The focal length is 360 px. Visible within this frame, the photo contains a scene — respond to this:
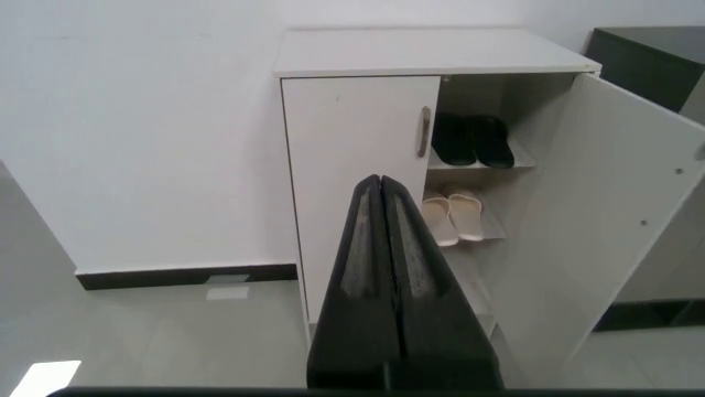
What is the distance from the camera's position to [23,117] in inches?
28.58

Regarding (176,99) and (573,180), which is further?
(176,99)

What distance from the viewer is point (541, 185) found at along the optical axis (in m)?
0.661

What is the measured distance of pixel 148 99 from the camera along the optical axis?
72.7 cm

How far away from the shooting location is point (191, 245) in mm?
977

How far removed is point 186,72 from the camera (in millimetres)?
703

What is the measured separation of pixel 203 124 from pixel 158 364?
593mm

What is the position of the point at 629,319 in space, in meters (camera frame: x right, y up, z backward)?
(0.718, -0.300, -0.922)

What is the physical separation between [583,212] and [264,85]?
2.043ft

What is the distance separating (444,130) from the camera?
718 millimetres

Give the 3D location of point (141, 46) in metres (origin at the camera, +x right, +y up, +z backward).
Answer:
(-0.395, 0.293, -0.667)

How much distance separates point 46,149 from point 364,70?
73.7 centimetres

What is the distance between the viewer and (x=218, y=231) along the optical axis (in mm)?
953

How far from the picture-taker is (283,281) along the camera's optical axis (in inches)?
42.35

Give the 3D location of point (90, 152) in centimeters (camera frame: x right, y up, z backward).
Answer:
(-57.7, 11.2, -78.5)

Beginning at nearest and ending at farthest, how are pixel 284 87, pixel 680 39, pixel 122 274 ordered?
pixel 284 87 → pixel 680 39 → pixel 122 274

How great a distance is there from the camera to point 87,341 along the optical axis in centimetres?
91.5

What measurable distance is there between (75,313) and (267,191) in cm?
65.0

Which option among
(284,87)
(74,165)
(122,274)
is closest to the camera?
(284,87)

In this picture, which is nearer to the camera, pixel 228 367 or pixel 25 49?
pixel 25 49

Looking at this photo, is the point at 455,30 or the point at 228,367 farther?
the point at 228,367

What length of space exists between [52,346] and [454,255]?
1065 millimetres

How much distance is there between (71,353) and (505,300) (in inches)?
41.90
